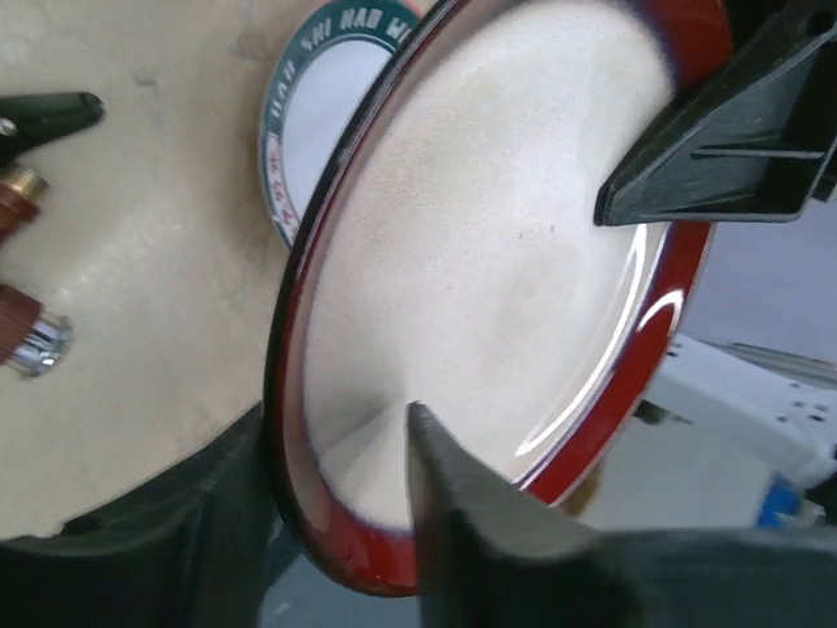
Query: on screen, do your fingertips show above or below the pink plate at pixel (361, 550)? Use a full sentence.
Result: In the picture, the fingertips are above the pink plate at pixel (361, 550).
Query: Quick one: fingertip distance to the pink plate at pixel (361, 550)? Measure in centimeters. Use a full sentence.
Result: The pink plate at pixel (361, 550) is located 3.8 cm from the end effector's fingertips.
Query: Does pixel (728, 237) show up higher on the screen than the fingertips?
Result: Yes.
